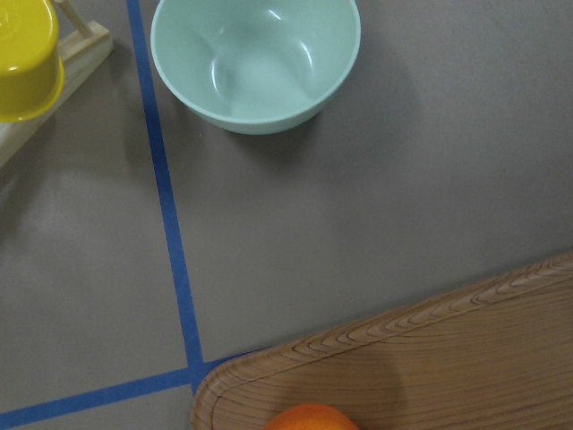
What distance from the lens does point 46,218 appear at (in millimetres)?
297

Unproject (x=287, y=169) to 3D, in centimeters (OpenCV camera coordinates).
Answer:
(0.1, -3.5, 30.1)

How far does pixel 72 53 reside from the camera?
0.986 feet

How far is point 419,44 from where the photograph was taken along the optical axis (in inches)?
12.80

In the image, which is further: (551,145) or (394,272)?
(551,145)

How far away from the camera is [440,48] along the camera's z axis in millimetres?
323

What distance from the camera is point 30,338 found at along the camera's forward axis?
0.275 m

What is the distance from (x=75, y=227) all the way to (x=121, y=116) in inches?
3.58

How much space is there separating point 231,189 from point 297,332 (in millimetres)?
110

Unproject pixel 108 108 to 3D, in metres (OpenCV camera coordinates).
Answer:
(-0.137, -0.083, 0.320)

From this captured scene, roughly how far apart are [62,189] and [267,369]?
0.640ft

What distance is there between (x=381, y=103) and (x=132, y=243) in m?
0.208

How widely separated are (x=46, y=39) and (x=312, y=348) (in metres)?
0.234

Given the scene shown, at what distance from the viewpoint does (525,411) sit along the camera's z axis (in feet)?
0.796

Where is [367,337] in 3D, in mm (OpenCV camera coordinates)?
(50, 74, 257)

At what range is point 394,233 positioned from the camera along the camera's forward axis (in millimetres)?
285

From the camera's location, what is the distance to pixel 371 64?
0.322 metres

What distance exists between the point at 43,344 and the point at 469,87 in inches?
13.84

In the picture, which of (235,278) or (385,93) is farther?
(385,93)

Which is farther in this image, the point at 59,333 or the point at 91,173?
the point at 91,173

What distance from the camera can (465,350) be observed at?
25.3 centimetres

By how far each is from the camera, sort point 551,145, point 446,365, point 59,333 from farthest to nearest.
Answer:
point 551,145 → point 59,333 → point 446,365

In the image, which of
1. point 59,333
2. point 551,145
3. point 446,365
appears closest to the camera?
point 446,365
